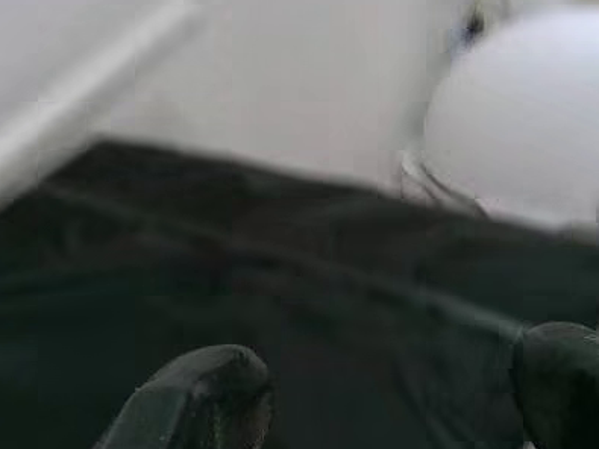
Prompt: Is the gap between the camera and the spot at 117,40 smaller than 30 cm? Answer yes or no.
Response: No

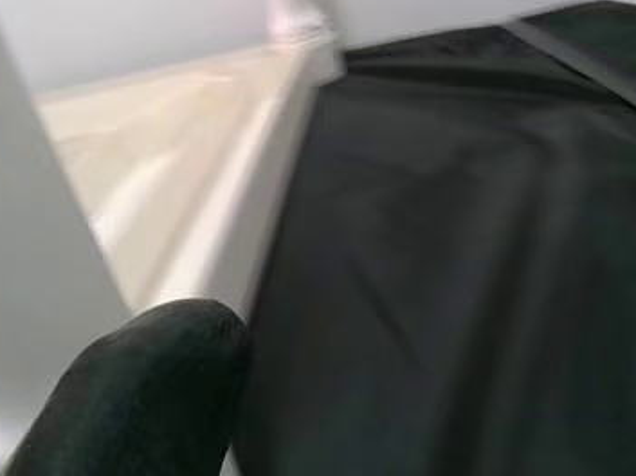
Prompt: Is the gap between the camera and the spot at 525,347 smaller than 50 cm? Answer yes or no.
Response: Yes

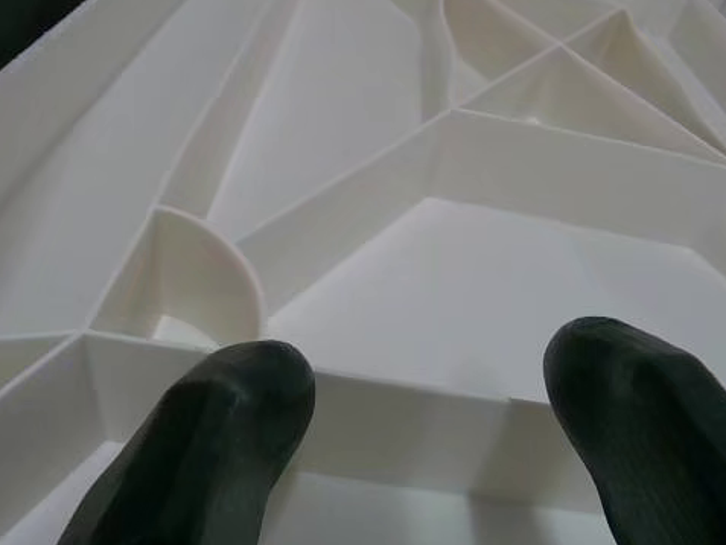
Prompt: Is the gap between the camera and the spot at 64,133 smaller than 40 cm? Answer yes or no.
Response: Yes

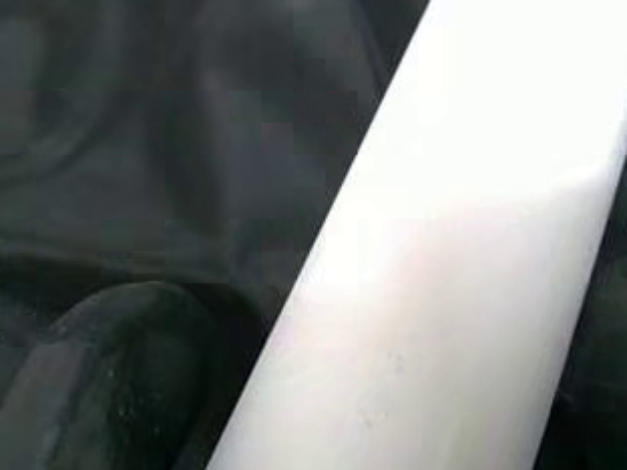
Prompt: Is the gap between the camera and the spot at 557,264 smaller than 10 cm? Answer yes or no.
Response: Yes

